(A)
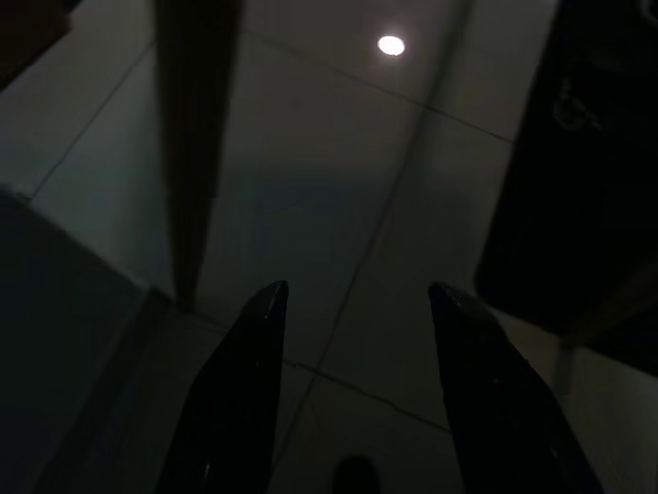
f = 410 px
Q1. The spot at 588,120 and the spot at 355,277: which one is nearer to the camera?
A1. the spot at 355,277

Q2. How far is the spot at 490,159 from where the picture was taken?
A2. 89.1 cm

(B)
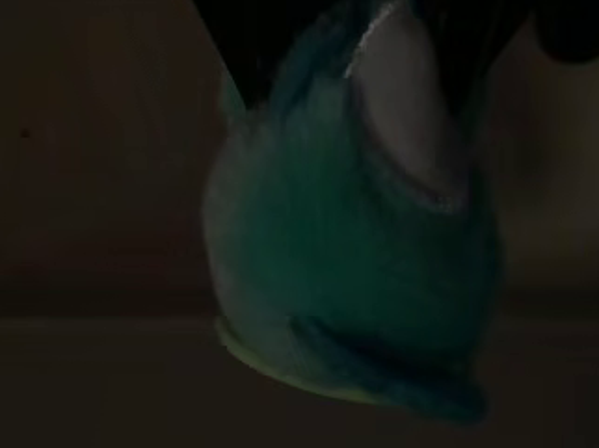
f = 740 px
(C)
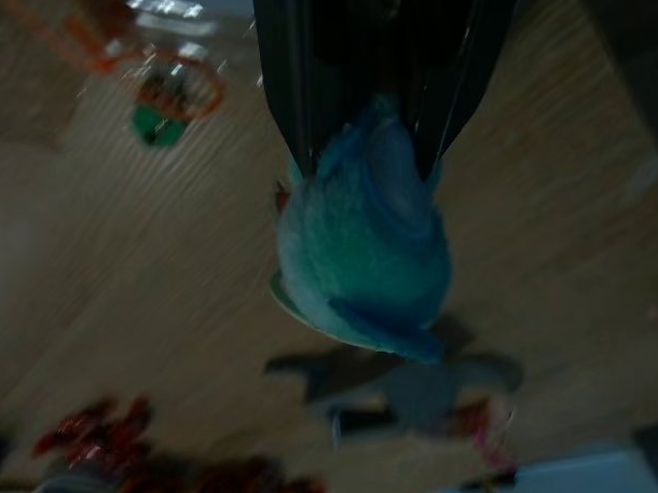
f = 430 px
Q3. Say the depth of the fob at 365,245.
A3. 7.0 cm

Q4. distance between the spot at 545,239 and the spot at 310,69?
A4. 22.8 cm

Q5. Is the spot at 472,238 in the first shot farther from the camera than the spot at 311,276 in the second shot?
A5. yes

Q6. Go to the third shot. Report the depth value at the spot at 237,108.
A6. 20.3 cm

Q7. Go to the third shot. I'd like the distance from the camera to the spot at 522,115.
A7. 19.9 cm

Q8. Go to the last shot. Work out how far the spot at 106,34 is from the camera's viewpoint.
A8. 18.0 cm

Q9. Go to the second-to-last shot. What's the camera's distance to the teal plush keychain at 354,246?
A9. 7.3 cm

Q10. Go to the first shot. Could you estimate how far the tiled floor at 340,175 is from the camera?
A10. 84.7 cm

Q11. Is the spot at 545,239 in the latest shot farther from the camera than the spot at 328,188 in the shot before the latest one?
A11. yes

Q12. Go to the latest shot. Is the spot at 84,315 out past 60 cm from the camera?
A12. no

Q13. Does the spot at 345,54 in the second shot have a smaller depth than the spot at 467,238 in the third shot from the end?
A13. yes

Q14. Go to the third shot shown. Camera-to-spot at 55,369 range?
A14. 36.4 cm

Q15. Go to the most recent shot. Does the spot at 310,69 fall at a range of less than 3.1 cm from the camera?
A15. no

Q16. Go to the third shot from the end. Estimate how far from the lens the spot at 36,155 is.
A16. 81.0 cm

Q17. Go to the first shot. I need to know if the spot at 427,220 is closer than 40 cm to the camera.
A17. no

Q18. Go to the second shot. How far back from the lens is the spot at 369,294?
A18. 7.6 cm

